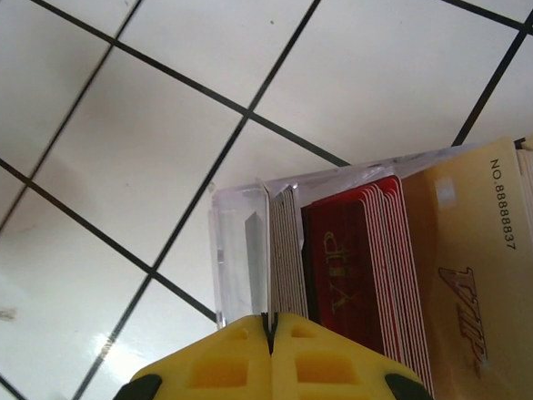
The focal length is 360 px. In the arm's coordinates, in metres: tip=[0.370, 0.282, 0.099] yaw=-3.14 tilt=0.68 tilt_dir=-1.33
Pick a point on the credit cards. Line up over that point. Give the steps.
Credit cards: at (355, 264)
Spot straight below the gripper: (303, 307)
Error right in the image ~ 0.023 m
Error up in the image ~ 0.019 m
Image right, in the arm's axes = (cos(yaw), sin(yaw)) = (cos(-3.14), sin(-3.14)) = (-1.000, -0.002)
Image up, in the arm's axes = (-sin(yaw), cos(yaw)) = (0.002, -1.000)
Move = error right * image right + error up * image up = 0.023 * (-1.000, -0.002) + 0.019 * (0.002, -1.000) = (-0.023, -0.019) m
Target = tip + move = (0.370, 0.282) + (-0.023, -0.019) = (0.347, 0.263) m
Length of the move = sqrt((-0.023)**2 + (-0.019)**2) = 0.030 m
Lined up before moving (within 0.02 m)? 0.030 >= 0.02, so no
